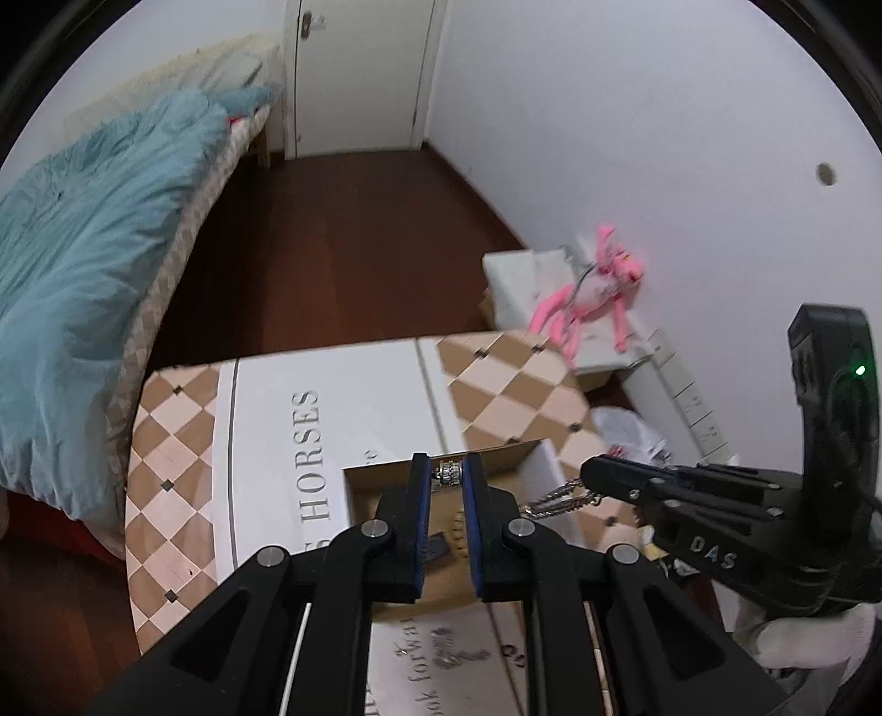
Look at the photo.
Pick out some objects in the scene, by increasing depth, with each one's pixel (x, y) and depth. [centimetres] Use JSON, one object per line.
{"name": "silver chain", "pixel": [445, 657], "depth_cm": 22.1}
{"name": "open cardboard box", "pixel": [528, 470], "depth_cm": 31.0}
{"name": "white power strip", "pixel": [681, 388], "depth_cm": 70.6}
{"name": "pink plush toy", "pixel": [616, 272], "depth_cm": 75.4}

